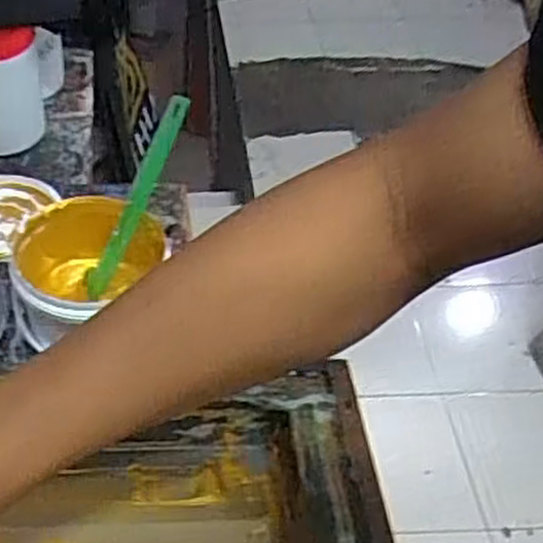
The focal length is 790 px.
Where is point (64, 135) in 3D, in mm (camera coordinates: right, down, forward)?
(-250, -164, 939)

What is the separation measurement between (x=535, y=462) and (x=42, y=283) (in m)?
1.21

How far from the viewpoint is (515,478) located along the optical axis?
5.191ft

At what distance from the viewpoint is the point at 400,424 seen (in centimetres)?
163.9

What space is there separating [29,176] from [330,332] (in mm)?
595

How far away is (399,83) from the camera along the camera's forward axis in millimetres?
2533

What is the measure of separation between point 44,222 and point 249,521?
323mm

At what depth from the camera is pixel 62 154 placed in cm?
91.0

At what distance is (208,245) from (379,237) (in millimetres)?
71

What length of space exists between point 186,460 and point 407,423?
1.22 meters

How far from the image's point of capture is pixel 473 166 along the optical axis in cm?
32.7

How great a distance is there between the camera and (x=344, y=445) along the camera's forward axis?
17.85 inches

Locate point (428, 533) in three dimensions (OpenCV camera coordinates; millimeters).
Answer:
(284, 488, 1520)

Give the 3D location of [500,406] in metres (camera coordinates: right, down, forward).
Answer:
(0.443, 0.272, 1.663)

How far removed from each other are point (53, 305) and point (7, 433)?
281 millimetres

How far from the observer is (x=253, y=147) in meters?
2.18

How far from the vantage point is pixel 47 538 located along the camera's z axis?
1.384 feet

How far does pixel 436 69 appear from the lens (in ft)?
8.40
